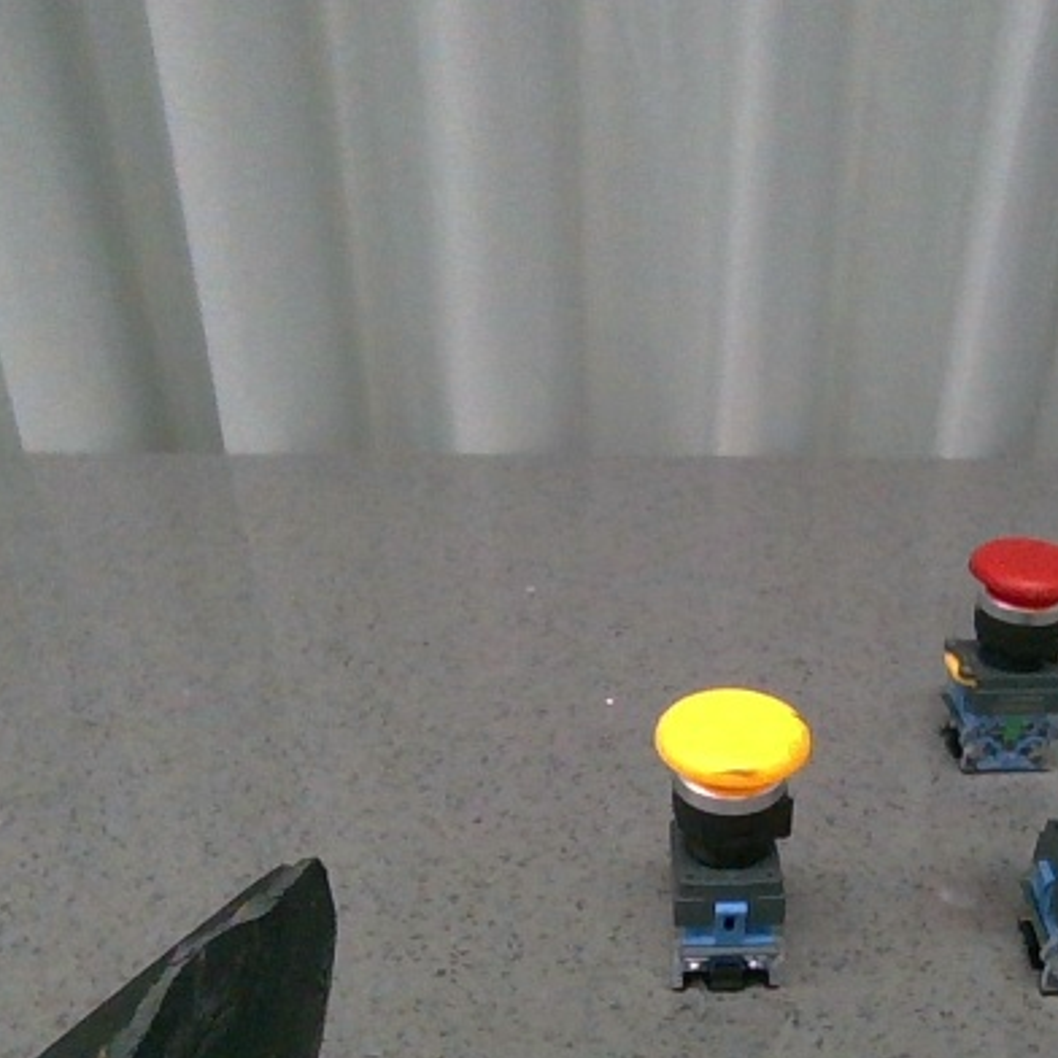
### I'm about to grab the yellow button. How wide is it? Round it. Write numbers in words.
Four centimetres.

